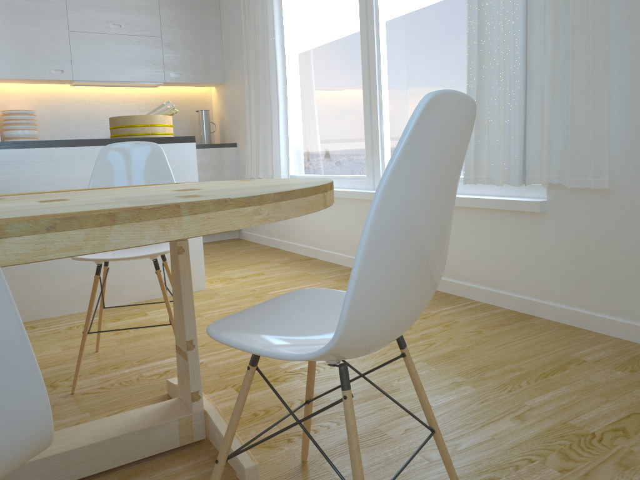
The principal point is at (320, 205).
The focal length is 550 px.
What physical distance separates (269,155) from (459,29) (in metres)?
2.05

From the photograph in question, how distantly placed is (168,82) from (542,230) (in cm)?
391

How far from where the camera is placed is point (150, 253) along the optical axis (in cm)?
217

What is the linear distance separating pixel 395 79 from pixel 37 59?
3.13 metres

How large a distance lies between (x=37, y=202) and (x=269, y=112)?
131 inches

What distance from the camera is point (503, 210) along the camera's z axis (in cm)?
269

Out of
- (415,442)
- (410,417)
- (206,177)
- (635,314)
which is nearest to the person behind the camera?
(415,442)

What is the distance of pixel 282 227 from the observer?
15.6 ft

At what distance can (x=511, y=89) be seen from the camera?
2.45m

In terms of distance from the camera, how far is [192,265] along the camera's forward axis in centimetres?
338

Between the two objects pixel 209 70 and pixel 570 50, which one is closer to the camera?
pixel 570 50

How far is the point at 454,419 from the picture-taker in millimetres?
1642

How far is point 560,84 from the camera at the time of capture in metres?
2.26

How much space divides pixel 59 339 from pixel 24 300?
0.48 metres

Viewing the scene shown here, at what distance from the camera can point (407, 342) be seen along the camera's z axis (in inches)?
91.4

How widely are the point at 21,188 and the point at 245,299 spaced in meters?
1.32

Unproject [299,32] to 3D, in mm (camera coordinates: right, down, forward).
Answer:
(-161, -1363, 4376)

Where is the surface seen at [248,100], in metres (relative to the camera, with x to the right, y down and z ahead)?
(-0.64, -0.94, 4.95)

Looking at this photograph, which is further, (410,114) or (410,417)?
(410,114)

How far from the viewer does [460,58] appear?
2.96 m

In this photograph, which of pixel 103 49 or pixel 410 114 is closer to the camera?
pixel 410 114

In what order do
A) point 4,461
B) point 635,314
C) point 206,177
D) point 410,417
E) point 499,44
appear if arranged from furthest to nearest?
point 206,177, point 499,44, point 635,314, point 410,417, point 4,461

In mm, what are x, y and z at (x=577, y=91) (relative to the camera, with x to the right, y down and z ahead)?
(1036, -456, 2222)
